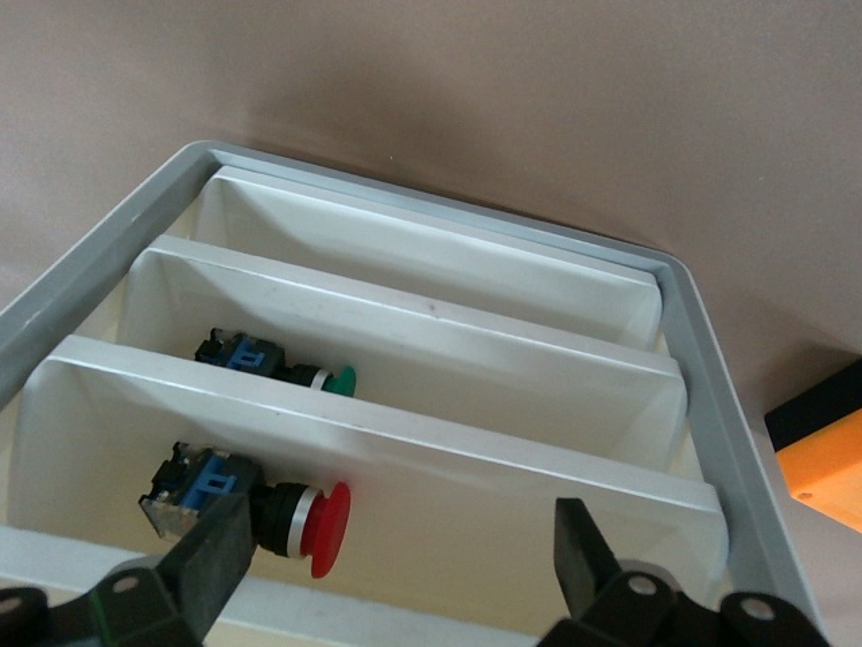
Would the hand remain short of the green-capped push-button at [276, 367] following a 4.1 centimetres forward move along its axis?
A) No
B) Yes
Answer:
B) Yes
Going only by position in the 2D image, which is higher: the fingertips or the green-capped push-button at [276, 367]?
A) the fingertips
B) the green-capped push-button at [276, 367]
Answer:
B) the green-capped push-button at [276, 367]
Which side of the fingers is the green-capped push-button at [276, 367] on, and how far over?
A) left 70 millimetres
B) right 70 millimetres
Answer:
A) left 70 millimetres
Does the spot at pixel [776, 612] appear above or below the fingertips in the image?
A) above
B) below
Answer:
B) below
